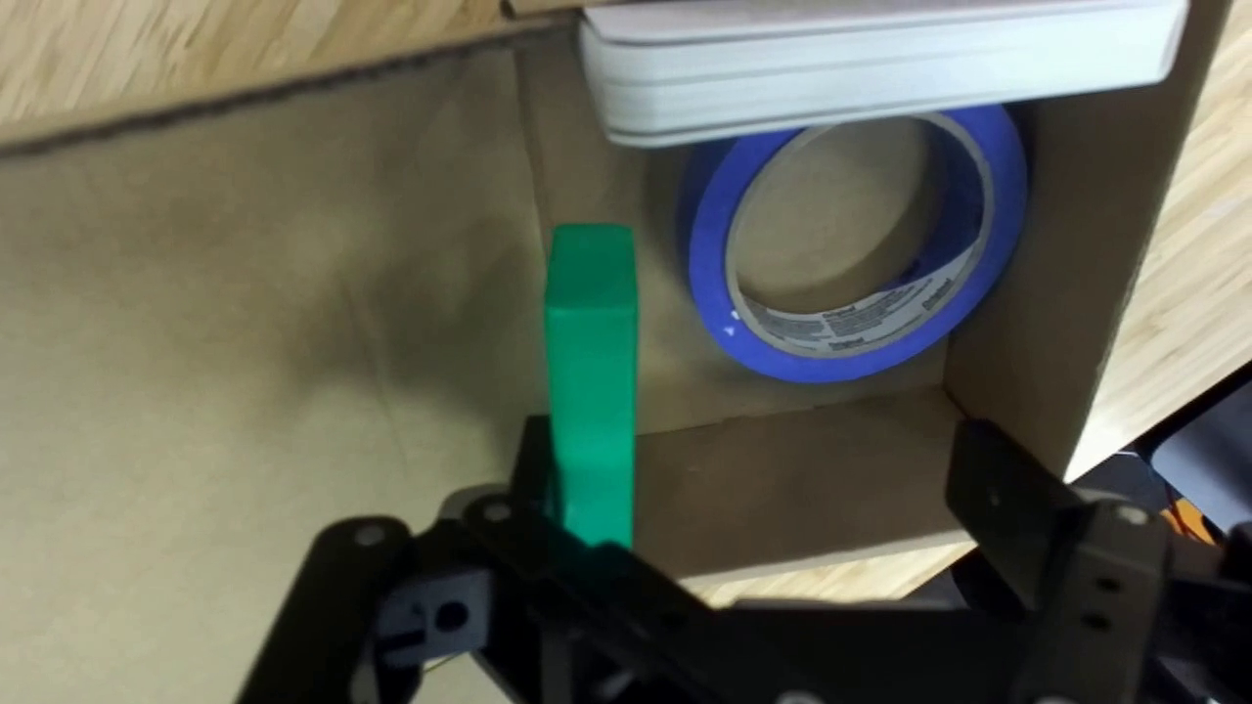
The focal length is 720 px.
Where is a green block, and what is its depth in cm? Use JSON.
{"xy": [592, 392], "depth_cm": 13.4}
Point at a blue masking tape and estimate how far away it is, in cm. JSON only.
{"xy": [711, 259], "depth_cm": 21.1}
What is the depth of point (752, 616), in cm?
9.4
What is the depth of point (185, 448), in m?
0.14
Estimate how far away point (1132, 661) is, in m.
0.08
